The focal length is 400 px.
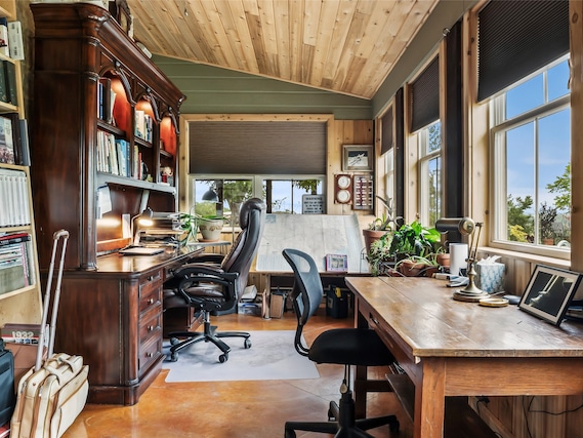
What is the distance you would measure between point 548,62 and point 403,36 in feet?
6.19

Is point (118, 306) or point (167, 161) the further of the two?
point (167, 161)

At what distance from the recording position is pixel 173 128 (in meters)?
4.30

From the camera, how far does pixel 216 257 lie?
13.7 feet

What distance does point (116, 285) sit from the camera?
7.77ft

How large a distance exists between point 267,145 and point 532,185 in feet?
12.1

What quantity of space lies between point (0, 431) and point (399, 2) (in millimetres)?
3595

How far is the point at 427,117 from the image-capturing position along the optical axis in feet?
11.1

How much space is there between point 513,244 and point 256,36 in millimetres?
3260

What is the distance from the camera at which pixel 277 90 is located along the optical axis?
17.5 ft

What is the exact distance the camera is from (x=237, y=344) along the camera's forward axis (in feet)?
11.6

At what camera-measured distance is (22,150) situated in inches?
84.5

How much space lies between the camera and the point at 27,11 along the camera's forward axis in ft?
7.84

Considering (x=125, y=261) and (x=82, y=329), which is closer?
(x=82, y=329)

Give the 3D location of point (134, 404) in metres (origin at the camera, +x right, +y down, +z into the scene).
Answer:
(-0.95, 1.13, 2.38)

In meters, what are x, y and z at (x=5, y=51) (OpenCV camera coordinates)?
(-1.53, -0.89, 2.07)

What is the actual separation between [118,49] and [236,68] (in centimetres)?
269

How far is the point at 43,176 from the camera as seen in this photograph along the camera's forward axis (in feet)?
7.77

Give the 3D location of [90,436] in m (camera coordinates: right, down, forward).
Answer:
(-1.06, 1.14, 2.05)

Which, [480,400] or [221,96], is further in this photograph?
[221,96]

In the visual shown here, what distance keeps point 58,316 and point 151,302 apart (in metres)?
0.56

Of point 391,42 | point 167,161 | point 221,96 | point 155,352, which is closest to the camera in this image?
point 155,352

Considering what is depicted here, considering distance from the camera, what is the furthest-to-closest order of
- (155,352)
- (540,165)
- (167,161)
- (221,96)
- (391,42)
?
1. (221,96)
2. (167,161)
3. (391,42)
4. (155,352)
5. (540,165)
